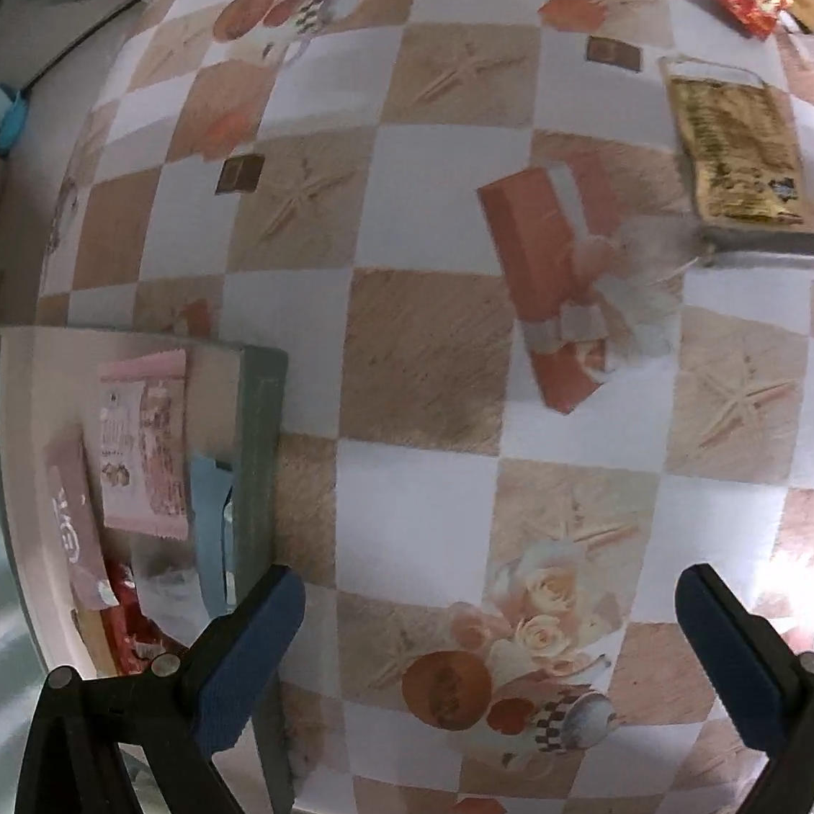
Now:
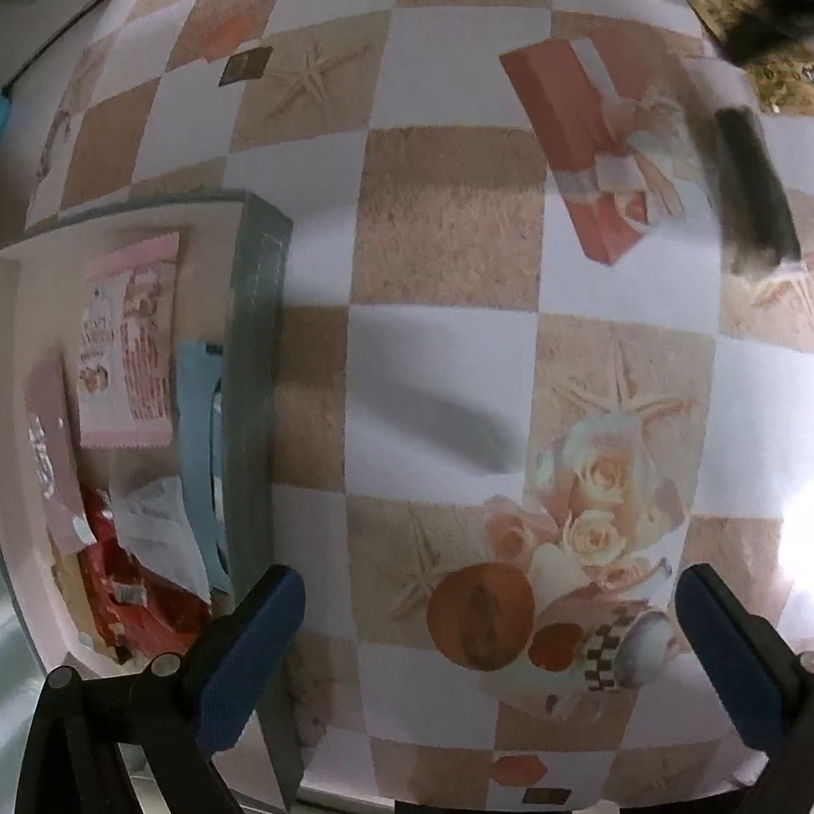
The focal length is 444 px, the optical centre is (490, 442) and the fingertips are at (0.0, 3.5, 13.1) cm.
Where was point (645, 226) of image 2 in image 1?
[602, 374]
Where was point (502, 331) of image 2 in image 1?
[467, 471]
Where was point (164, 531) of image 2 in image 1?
[183, 610]
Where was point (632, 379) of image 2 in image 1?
[579, 513]
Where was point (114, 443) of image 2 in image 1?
[135, 528]
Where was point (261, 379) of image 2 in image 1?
[264, 497]
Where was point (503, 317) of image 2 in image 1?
[469, 459]
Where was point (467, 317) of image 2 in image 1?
[437, 458]
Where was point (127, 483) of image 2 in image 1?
[148, 565]
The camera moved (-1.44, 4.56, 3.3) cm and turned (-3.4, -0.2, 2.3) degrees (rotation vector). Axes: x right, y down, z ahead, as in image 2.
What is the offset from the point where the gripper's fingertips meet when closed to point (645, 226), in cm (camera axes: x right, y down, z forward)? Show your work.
In image 1: (602, 374)
Lens distortion: too large to triangulate
Estimated depth ≈ 16.2 cm
Right of the camera ≈ 6.5 cm
Down from the camera ≈ -9.1 cm
From the fingertips = (right, down, depth) − fingertips = (6.5, -9.1, 16.2) − (0.0, 3.5, 13.1) = (6.5, -12.6, 3.1) cm
Between the fingers? no
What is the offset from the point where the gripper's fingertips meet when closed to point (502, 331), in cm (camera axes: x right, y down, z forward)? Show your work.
In image 1: (467, 471)
Lens distortion: small
Corrected for the turn = (467, 471) rotated by (3.4, 0.2, -2.3) degrees = (469, 445)
Disparity in y = 445 − 331 = 114 px
Pixels from centre = 445 − 442 = 3 px
Depth = (focal length × move down − pixels from centre × move ahead) / disparity = (444 × 4.56 − 3 × 3.3) / 114 = (2024.64 − 9.9) / 114 = 2014.74 / 114 = 17.7 cm
Right of the camera = (x − centre x) × depth / focal length = (502 − 490) × 17.7 / 444 = 0.5 cm
Down from the camera = (y − centre y) × depth / focal length = (331 − 442) × 17.7 / 444 = -4.4 cm
From the fingertips = (right, down, depth) − fingertips = (0.5, -4.4, 17.7) − (0.0, 3.5, 13.1) = (0.5, -7.9, 4.6) cm
Between the fingers? no
